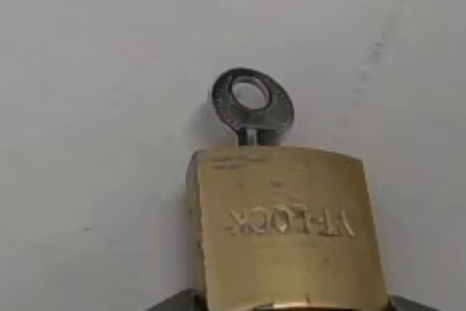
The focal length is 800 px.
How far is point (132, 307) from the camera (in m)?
0.099
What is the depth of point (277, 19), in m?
0.119
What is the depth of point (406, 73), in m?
0.117
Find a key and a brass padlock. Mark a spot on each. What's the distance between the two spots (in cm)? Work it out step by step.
Key: at (247, 106), depth ≈ 11.0 cm
Brass padlock: at (287, 233), depth ≈ 9.3 cm
Gap across the image ≈ 1.9 cm
Depth gap = 11.0 − 9.3 = 1.7 cm
Total distance = √(gap across the image² + depth gap²) = √(1.9² + 1.7²) = 2.5 cm
